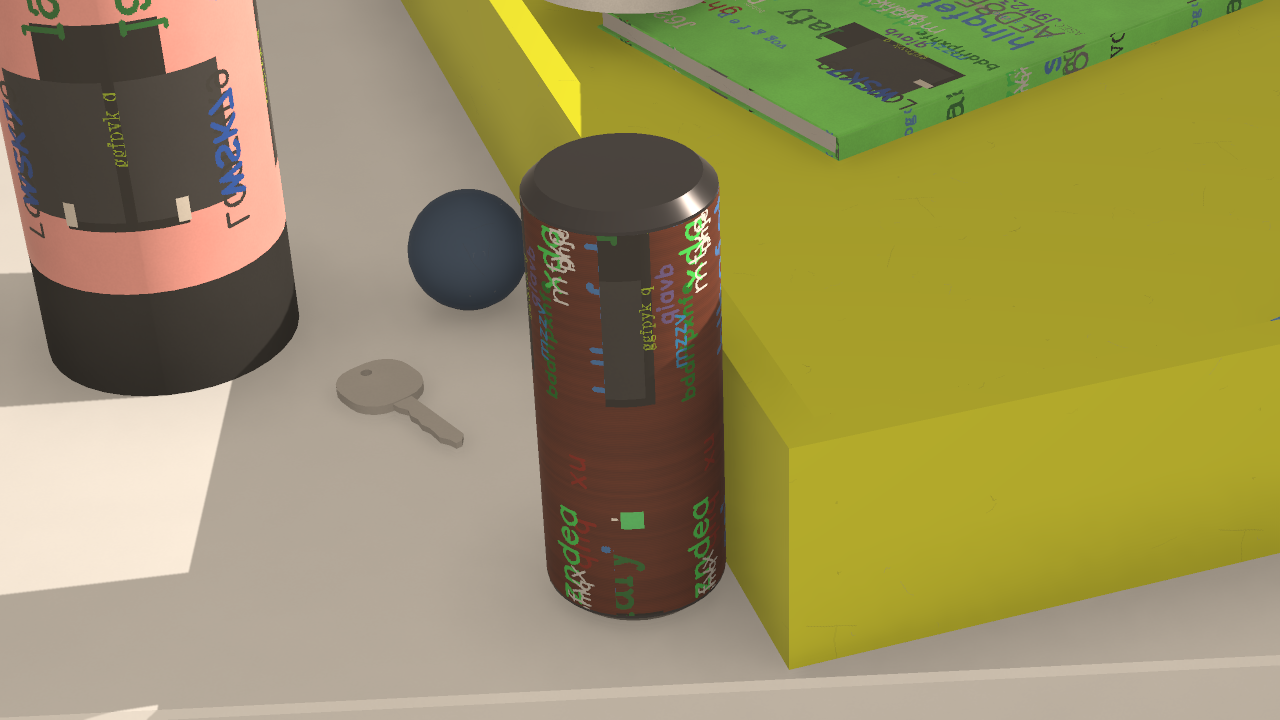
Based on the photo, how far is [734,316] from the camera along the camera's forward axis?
0.63 m

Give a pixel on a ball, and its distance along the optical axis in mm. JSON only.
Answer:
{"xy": [467, 249], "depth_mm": 761}

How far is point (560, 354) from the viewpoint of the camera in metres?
0.59

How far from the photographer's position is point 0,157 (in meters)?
0.91

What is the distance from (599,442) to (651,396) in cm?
2.1

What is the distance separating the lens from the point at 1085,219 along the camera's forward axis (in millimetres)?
822

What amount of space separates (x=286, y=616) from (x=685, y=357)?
0.15m

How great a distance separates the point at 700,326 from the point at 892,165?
293 mm

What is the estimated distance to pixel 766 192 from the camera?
2.787ft

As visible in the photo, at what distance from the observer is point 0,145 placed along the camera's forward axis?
0.91m

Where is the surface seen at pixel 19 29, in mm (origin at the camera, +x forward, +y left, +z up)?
(683, 192, 102)

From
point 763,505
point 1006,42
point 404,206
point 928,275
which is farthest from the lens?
point 1006,42

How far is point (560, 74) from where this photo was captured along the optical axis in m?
0.78

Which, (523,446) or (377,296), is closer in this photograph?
(523,446)

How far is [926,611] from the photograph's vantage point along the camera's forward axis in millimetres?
622

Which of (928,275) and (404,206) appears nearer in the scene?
(928,275)

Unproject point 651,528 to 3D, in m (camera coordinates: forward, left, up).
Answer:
(0.616, -0.003, -0.047)

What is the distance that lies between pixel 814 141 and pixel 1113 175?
11.8 cm
